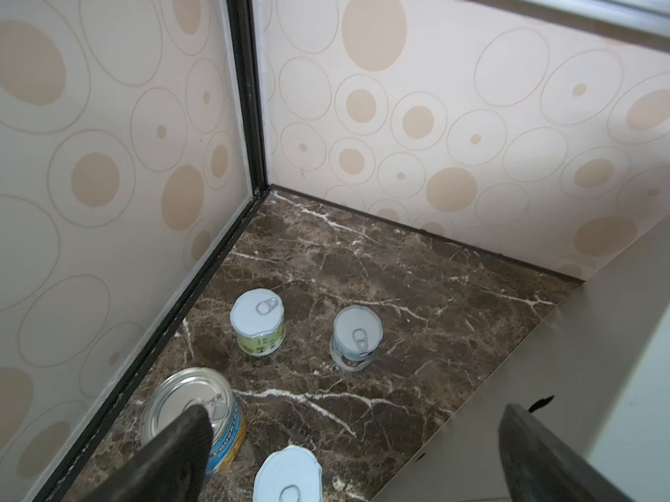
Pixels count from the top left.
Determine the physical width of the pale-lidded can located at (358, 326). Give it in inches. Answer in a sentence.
The real-world width of the pale-lidded can located at (358, 326) is close to 2.7 inches.

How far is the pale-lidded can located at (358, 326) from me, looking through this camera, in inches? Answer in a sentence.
Along the camera's viewing axis, the pale-lidded can located at (358, 326) is 17.3 inches out.

